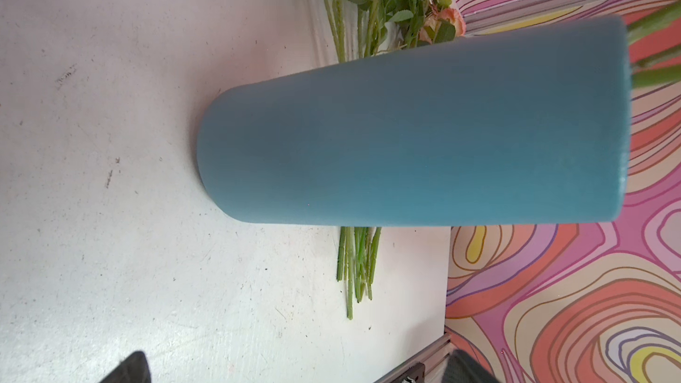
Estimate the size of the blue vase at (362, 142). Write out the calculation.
Real size ≈ 20.1 cm
Endpoints: (197, 159), (630, 116)
Size in the image = √((630 - 197)² + (159 - 116)²) = 435 px
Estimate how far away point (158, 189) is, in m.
0.20
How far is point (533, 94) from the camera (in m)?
0.10
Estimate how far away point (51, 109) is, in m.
0.16
